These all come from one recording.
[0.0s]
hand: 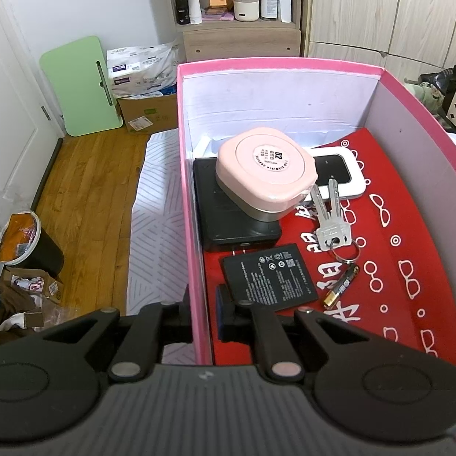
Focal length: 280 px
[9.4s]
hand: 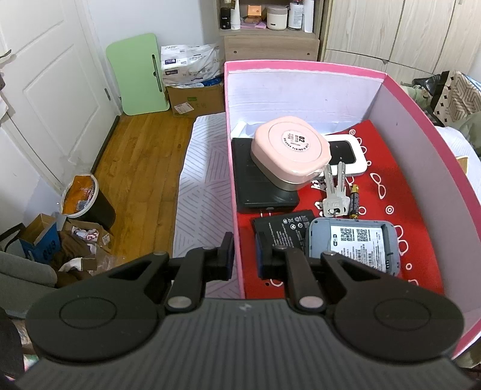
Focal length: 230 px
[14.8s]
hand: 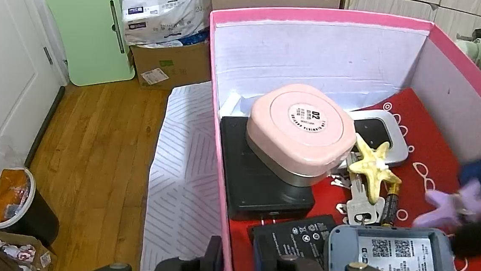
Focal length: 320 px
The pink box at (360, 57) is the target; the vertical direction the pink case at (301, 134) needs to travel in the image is up.
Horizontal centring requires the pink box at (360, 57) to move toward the left.
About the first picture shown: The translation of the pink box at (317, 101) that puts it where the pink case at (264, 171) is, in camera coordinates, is 66 mm to the left, 83 mm down and 37 mm back.
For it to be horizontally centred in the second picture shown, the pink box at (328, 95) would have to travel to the left.
